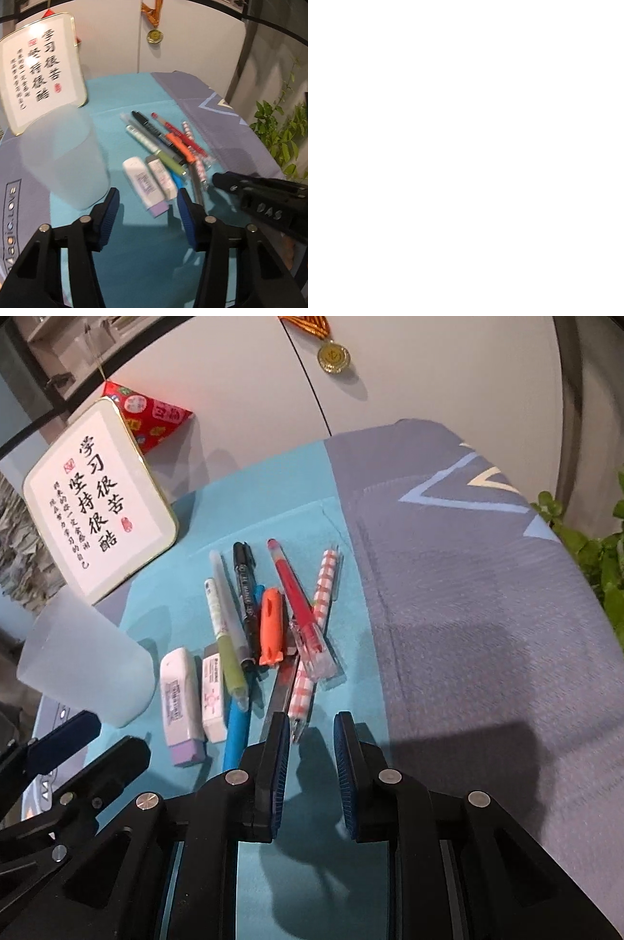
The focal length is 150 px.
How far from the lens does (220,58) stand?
56.2 centimetres

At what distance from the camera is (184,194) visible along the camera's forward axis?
0.354ft

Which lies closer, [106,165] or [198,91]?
[106,165]

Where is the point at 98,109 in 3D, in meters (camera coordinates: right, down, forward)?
(-0.112, -0.091, 0.271)

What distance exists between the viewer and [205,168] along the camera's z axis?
204 millimetres

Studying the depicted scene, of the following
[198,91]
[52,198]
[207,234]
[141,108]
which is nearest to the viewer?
[207,234]

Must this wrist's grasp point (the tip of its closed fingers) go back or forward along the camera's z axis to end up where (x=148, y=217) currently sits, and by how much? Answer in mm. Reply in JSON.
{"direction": "forward", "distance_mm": 24}

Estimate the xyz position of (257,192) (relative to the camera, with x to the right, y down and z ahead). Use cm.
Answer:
(7.8, 2.9, 8.6)

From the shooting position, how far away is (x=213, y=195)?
0.585ft

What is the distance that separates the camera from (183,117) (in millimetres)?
275

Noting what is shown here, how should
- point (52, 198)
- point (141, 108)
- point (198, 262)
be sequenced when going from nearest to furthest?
point (198, 262) < point (52, 198) < point (141, 108)

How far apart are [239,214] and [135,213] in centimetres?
13.9

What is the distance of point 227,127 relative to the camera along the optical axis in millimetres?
273

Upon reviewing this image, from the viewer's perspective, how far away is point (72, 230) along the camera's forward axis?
0.201 ft

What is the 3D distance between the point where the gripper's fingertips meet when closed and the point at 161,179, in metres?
0.048

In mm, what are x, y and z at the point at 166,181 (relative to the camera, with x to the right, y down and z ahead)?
(16, 34, 175)

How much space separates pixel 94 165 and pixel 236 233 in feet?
0.403

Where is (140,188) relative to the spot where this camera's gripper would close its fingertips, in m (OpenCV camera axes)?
(-0.012, 0.003, 0.030)

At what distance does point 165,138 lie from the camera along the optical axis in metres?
0.214

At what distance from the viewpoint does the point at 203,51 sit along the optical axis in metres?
0.528

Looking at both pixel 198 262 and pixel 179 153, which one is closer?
pixel 198 262

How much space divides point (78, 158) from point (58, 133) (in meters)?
0.055

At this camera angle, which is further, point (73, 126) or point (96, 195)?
point (96, 195)

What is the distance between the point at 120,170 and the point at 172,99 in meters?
0.210

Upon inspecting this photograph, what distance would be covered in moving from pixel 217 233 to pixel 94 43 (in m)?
0.632

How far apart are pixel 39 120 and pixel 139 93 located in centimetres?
25.3

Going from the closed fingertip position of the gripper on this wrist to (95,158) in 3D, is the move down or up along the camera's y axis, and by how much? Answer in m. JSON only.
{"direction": "up", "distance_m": 0.031}
